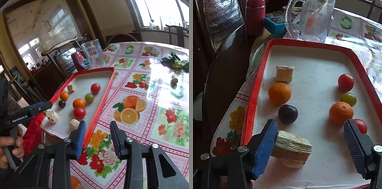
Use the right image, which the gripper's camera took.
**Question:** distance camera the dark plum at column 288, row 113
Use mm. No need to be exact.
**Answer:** 184 mm.

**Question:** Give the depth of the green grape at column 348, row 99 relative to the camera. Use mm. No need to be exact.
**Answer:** 207 mm.

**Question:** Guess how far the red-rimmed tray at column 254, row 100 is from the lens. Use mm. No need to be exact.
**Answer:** 196 mm.

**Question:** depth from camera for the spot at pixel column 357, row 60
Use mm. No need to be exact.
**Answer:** 278 mm.

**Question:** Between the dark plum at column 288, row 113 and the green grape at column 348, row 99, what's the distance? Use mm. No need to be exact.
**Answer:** 103 mm.

